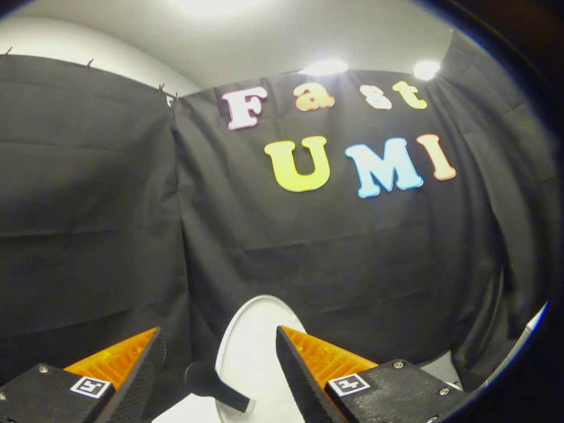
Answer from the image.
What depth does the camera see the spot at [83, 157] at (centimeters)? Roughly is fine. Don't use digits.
Sixty-six centimetres
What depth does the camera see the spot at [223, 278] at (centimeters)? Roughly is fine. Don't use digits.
One hundred five centimetres
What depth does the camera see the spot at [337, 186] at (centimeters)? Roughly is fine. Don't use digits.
One hundred nineteen centimetres
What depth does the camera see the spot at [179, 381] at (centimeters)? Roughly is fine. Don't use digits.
Sixty-nine centimetres
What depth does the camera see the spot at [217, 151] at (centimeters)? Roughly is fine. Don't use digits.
One hundred twenty-three centimetres
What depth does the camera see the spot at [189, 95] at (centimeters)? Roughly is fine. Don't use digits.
One hundred thirty-seven centimetres
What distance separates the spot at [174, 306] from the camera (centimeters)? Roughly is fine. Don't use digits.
Eighty-six centimetres
